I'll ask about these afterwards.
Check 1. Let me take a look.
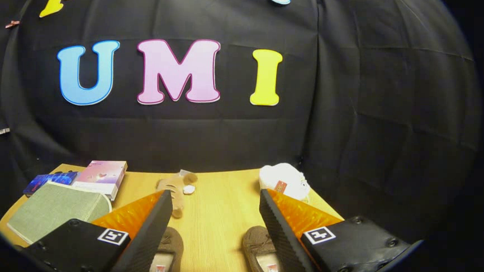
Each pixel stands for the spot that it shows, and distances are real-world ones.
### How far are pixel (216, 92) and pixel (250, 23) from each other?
About 44.5 cm

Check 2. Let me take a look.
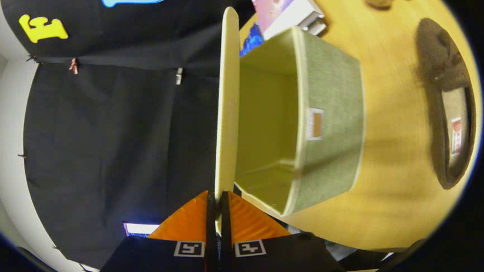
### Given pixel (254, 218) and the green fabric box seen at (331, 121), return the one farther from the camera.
The green fabric box seen at (331, 121)

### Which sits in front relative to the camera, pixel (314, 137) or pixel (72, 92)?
Pixel (314, 137)

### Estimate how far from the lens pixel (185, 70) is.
About 98.6 cm

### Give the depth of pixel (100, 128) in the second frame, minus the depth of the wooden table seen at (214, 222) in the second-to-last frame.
27.9 cm

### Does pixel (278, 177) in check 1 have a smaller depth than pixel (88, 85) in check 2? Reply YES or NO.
YES

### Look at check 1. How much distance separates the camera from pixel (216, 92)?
About 78.8 cm

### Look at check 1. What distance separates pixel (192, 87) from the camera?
About 73.9 cm

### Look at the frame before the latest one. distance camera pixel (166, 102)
About 72.0 cm

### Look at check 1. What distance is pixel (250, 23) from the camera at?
About 73.7 cm

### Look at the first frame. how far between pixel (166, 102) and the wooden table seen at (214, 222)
About 57.1 cm

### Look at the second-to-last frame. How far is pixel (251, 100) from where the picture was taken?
About 86.1 cm

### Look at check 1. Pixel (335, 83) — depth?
About 88.6 cm

